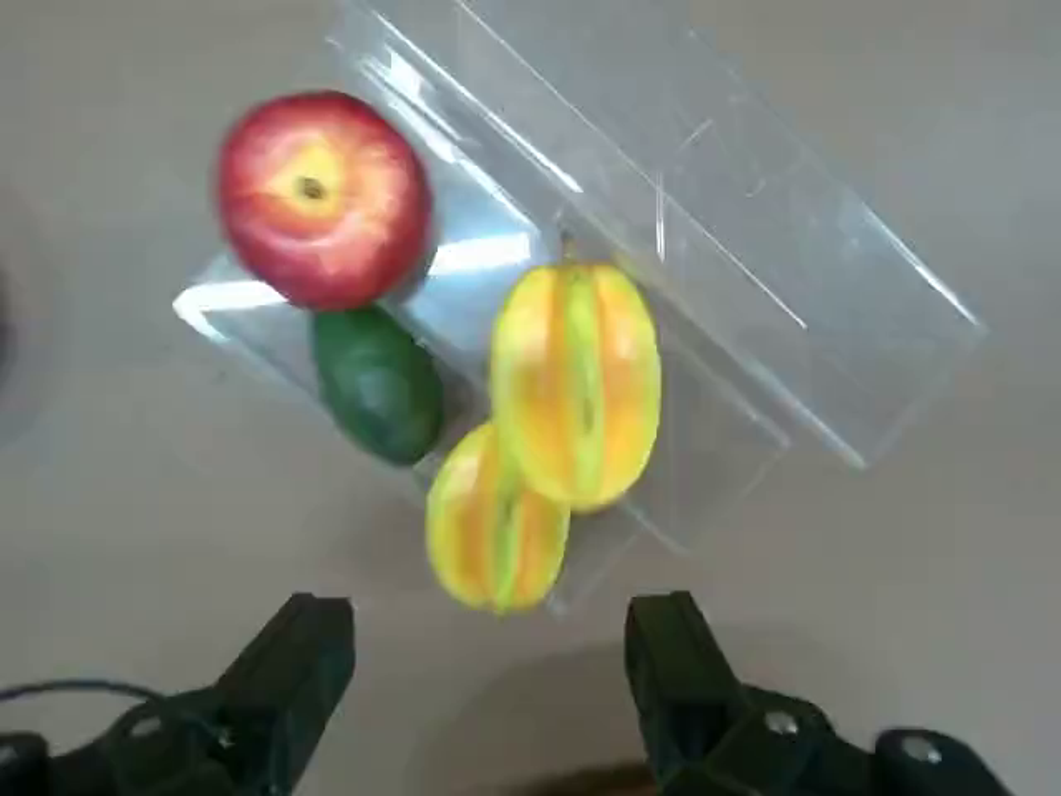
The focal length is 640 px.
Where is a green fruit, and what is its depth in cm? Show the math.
Pixel: (380, 378)
Opposite edges: (312, 318), (435, 441)
Size in the image = sqrt((435 - 312)^2 + (441 - 318)^2) = 174 px
Real size: about 8.6 cm
Depth = focal length * real size / size in the image = 640 * 8.6 / 174 = 31.6 cm
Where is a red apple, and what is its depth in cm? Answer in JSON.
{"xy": [324, 199], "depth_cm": 22.0}
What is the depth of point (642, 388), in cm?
26.0
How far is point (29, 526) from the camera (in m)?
0.388
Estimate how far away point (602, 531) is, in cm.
41.5
